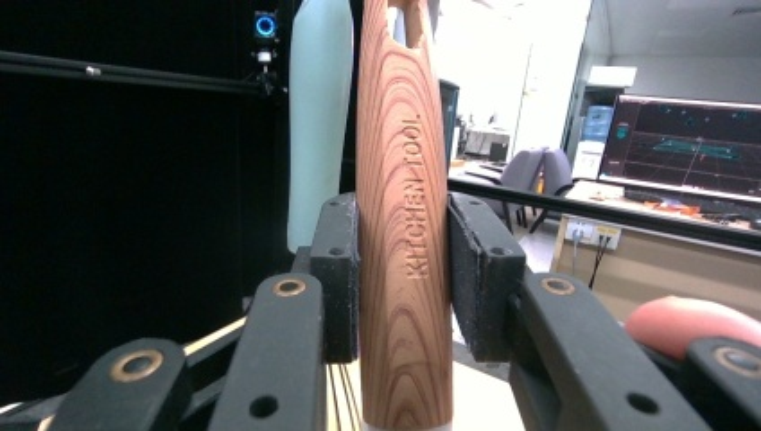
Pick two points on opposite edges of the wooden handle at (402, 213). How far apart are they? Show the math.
Actual size ≈ 2.0 cm
Endpoints: (361, 215), (444, 213)
Size in the image = √((444 - 361)² + (215 - 213)²) = 83 px
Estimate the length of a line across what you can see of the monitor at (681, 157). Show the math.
Actual size ≈ 34.0 cm
Endpoints: (679, 190), (686, 99)
Size in the image = √((686 - 679)² + (190 - 99)²) = 91 px
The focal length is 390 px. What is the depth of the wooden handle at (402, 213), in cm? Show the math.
Distance = focal length × actual size / size in the image = 390 × 2.0 / 83 = 9.4 cm
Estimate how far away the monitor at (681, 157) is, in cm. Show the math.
Distance = focal length × actual size / size in the image = 390 × 34.0 / 91 = 145.7 cm
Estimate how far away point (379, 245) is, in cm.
9.2
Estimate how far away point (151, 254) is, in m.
1.18
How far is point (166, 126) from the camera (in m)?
1.11
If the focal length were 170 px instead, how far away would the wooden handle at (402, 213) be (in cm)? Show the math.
Distance = focal length × actual size / size in the image = 170 × 2.0 / 83 = 4.1 cm
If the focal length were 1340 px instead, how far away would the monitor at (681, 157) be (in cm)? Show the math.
Distance = focal length × actual size / size in the image = 1340 × 34.0 / 91 = 500.7 cm
